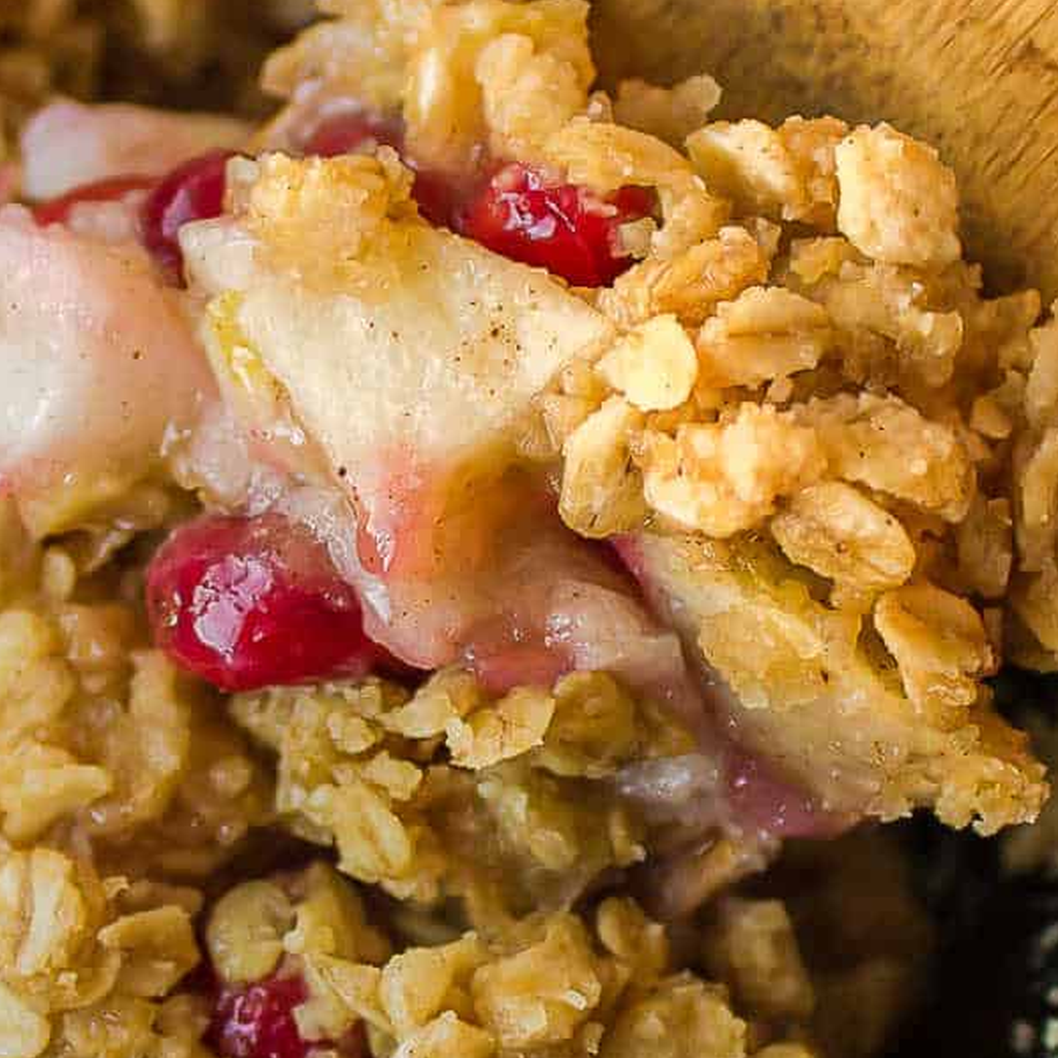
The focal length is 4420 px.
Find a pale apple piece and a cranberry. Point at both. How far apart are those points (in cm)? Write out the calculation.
Pale apple piece: at (828, 692), depth ≈ 25.1 cm
Cranberry: at (255, 605), depth ≈ 26.1 cm
Offset in the image plane ≈ 3.3 cm
Depth offset = 26.1 - 25.1 = 1.0 cm
Distance = √(offset in the image plane² + depth offset²) = √(3.3² + 1.0²) = 3.4 cm
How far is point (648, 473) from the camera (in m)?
0.244
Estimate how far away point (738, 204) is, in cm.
25.6
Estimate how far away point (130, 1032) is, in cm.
26.8
